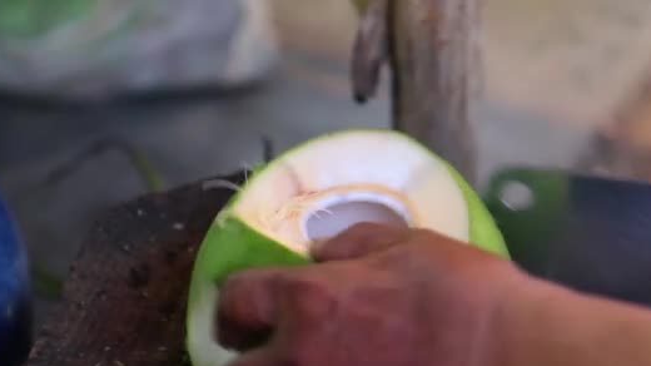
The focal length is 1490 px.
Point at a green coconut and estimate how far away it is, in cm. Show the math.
Position in the image: (324, 211)
Edge pixels: (192, 281), (447, 163)
Size in the image = sqrt((447 - 192)^2 + (281 - 163)^2) = 281 px
True size ≈ 15.0 cm
Depth = focal length * true size / size in the image = 1490 * 15.0 / 281 = 79.5 cm
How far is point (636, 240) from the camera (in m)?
0.914
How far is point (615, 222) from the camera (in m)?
0.916
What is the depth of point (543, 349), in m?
0.635
